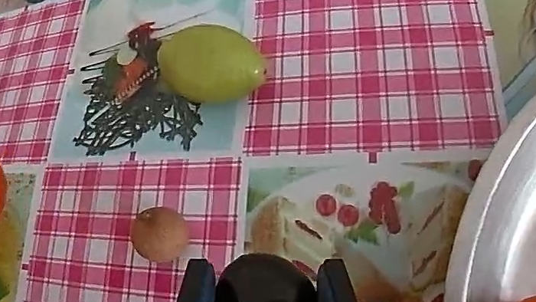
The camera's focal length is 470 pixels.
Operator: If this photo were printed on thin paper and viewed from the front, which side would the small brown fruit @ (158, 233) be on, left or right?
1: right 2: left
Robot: 2
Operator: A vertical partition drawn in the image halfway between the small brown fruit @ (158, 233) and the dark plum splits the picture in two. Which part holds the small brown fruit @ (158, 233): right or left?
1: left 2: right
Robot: 1
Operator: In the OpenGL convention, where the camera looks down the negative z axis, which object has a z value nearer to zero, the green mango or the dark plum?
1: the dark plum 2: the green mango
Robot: 1
